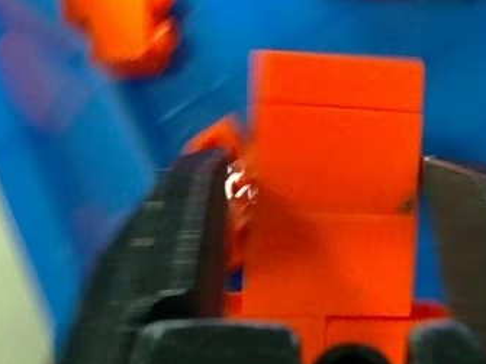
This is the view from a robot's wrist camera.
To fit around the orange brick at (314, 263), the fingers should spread 0.8 inches.
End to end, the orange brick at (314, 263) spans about 1.3 inches.
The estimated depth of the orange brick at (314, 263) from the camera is 4.3 inches.
